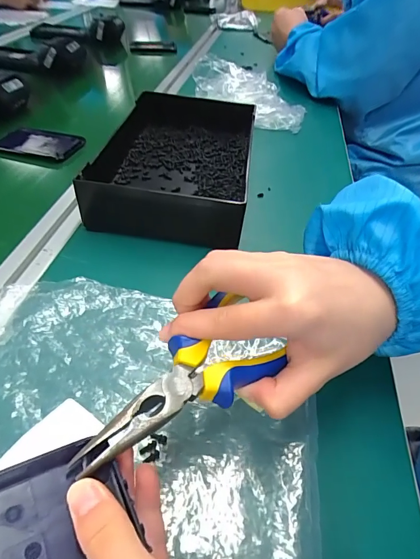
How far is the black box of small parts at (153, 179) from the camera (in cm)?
45.3
